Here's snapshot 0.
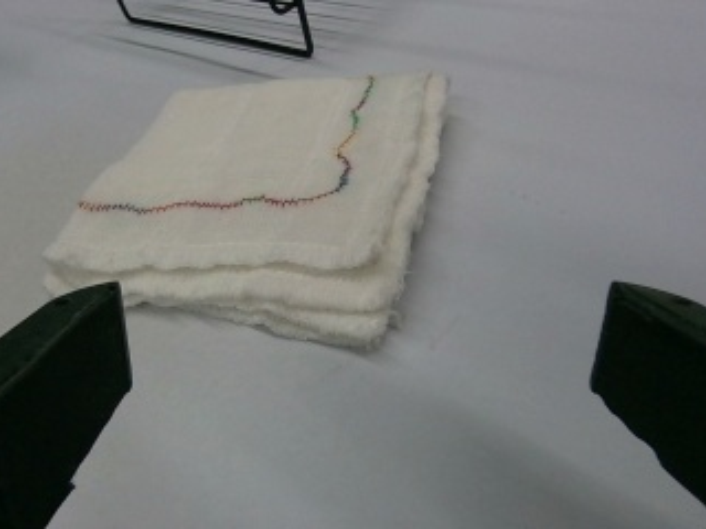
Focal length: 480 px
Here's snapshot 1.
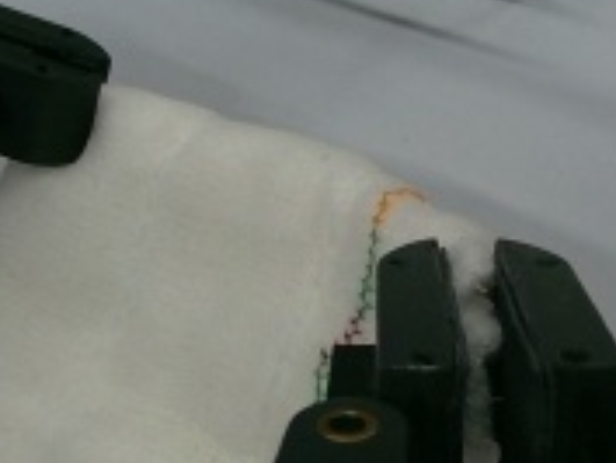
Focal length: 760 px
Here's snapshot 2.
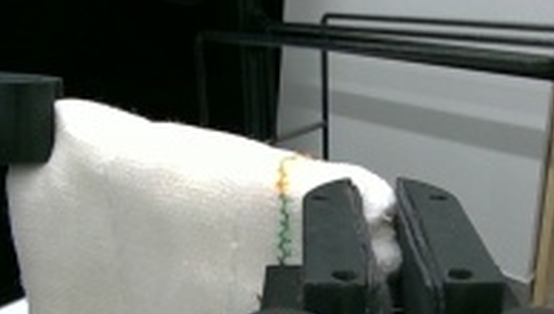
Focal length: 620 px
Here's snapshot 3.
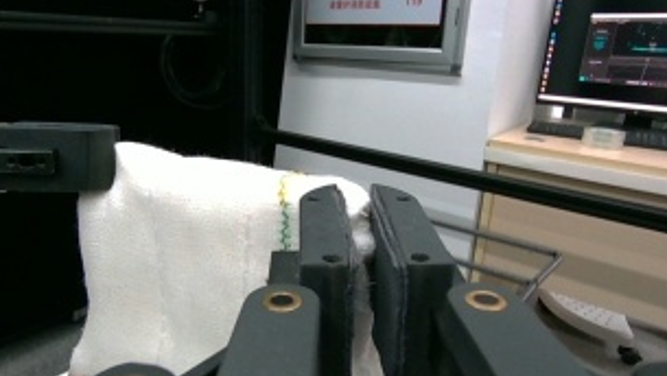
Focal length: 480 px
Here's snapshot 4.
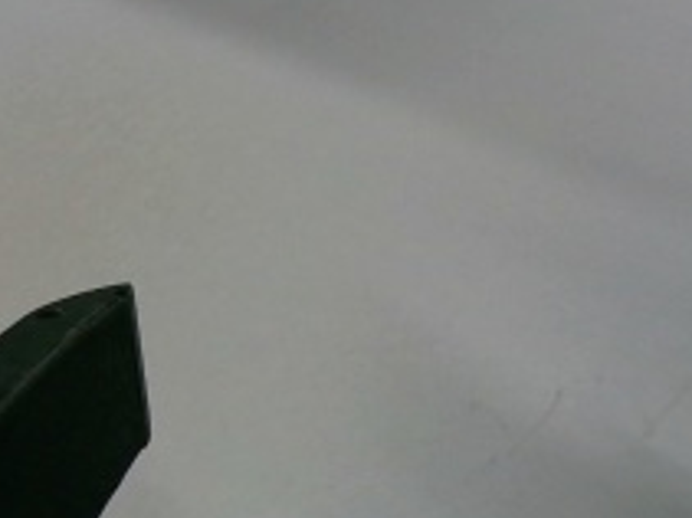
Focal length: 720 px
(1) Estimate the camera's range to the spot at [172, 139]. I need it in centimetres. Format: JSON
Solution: {"answer_cm": 23.4}
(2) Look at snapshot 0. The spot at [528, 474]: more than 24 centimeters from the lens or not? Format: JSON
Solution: {"answer": false}
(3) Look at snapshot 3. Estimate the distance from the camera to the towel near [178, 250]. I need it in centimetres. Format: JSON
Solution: {"answer_cm": 16.9}
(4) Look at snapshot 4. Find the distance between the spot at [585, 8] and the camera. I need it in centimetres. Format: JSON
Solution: {"answer_cm": 22.1}
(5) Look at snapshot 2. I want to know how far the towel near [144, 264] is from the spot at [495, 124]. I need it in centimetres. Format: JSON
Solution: {"answer_cm": 145.6}
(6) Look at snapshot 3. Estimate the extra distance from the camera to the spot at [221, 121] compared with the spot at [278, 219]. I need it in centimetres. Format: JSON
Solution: {"answer_cm": 154.8}
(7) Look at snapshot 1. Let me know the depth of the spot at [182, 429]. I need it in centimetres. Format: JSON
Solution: {"answer_cm": 14.8}
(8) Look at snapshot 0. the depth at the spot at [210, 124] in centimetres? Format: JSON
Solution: {"answer_cm": 23.0}
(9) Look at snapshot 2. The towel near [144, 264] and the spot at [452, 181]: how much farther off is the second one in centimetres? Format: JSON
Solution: {"answer_cm": 145.9}
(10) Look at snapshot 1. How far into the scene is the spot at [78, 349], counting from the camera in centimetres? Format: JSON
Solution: {"answer_cm": 16.8}
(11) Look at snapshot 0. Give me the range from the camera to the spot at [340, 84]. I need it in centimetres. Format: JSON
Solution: {"answer_cm": 23.9}
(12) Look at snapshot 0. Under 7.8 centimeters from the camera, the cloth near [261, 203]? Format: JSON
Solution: {"answer": false}
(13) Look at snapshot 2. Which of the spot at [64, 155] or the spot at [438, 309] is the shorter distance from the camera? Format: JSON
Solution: {"answer": "spot at [438, 309]"}
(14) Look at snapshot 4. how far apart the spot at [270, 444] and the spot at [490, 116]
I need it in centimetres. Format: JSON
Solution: {"answer_cm": 10.9}
